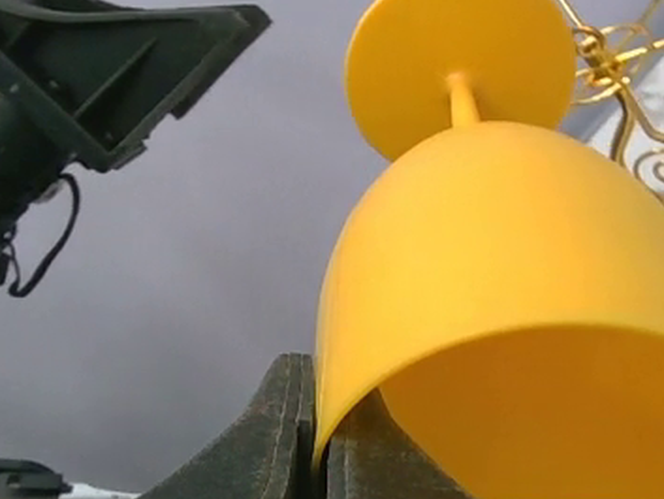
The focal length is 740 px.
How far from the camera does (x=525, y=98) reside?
0.237 meters

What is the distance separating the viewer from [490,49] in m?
0.231

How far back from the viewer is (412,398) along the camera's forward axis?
6.05 inches

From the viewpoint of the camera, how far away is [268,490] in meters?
0.079

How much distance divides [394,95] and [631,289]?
15.6 cm

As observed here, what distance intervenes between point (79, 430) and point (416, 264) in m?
0.803

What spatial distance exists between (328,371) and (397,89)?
15.2 centimetres

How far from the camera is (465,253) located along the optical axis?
108 mm

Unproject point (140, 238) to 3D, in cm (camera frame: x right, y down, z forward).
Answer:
(-19.9, -1.1, 77.5)

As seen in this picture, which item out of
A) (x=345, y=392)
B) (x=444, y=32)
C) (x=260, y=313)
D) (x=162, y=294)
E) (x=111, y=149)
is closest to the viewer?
(x=345, y=392)

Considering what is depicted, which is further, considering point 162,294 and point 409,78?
point 162,294

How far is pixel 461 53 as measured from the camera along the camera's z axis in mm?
233

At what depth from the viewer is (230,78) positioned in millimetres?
750

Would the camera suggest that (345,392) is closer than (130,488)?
Yes

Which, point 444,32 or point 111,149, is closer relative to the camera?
point 444,32

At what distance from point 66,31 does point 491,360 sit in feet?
0.789

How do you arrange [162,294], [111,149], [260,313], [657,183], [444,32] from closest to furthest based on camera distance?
[444,32]
[111,149]
[657,183]
[162,294]
[260,313]

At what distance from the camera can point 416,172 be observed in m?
0.137

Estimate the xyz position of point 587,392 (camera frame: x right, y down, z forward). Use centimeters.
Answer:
(5.3, 3.0, 15.0)

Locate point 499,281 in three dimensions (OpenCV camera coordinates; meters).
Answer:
(0.023, 0.004, 0.100)

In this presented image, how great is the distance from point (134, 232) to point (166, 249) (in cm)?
3.9

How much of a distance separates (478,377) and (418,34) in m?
0.120

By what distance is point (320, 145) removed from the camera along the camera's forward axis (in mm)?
809
